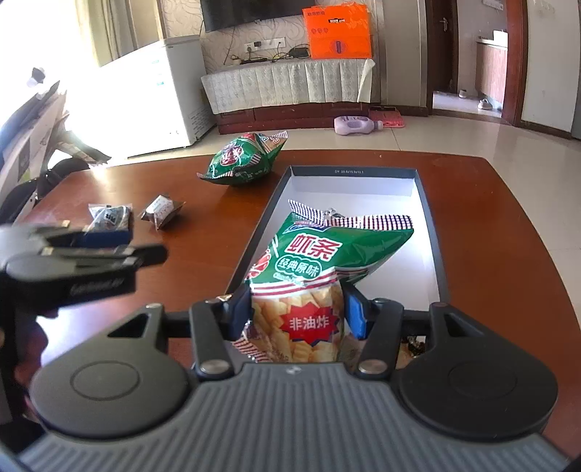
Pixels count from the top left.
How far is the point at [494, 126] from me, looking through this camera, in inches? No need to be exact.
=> The depth is 69 inches.
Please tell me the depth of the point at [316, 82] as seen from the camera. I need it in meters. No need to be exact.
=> About 1.60 meters.
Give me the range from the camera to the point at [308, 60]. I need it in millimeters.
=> About 1546 millimeters.
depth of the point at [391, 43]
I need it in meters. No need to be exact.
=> About 1.61 meters from the camera.
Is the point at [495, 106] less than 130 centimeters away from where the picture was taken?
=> Nope.
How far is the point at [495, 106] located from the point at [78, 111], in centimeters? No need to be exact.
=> Roughly 421 centimeters in a straight line.
